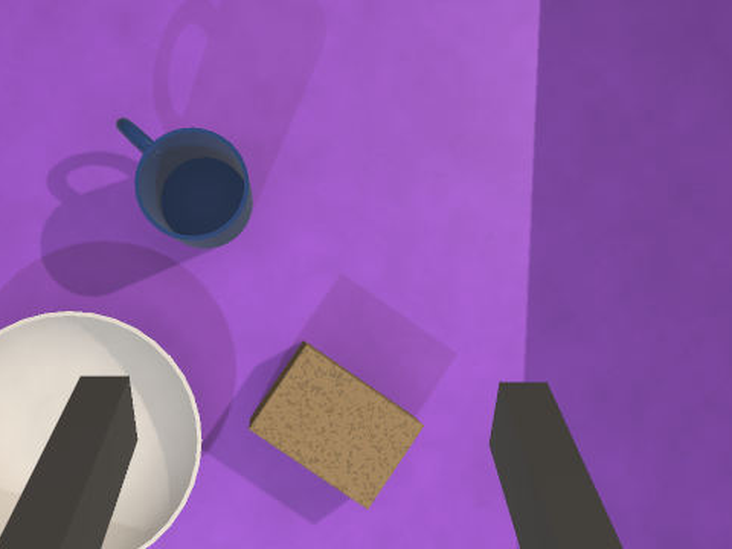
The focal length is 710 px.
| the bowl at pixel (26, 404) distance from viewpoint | 51 cm |
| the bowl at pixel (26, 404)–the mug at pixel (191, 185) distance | 20 cm |
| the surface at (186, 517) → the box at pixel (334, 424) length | 14 cm |
